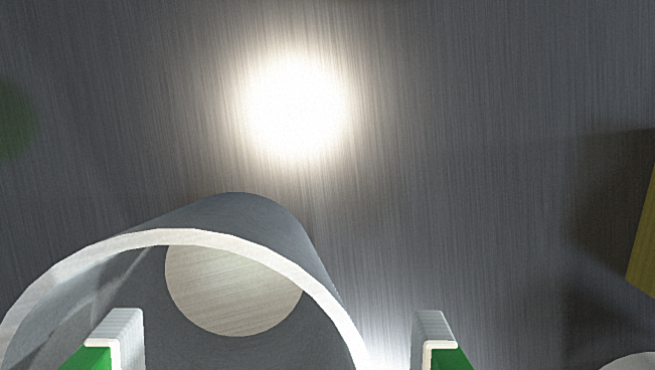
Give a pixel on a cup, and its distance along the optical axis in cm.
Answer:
[202, 317], 19.4 cm

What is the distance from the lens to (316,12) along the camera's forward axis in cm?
17.9

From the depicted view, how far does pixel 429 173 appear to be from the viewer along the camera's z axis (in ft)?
0.63

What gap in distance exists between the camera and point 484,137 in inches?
7.45

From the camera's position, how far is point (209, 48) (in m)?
0.18

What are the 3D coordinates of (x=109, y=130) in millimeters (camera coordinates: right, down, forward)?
(-71, -18, 184)

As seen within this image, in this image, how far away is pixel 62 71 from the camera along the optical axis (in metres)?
0.18

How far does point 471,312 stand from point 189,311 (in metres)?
0.10

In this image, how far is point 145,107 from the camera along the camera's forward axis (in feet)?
0.60

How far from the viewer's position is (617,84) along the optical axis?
0.19 meters

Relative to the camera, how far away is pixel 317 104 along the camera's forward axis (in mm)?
185

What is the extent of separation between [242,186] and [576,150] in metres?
0.11

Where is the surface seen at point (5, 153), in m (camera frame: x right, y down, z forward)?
(-0.105, -0.010, 0.185)
